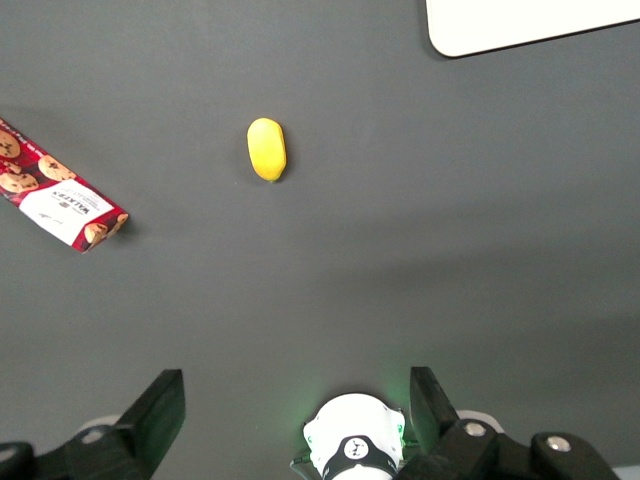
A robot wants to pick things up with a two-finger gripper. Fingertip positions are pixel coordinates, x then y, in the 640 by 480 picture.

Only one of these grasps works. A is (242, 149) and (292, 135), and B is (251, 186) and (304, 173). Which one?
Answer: A

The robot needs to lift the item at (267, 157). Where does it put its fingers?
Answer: [[245, 153], [292, 147]]

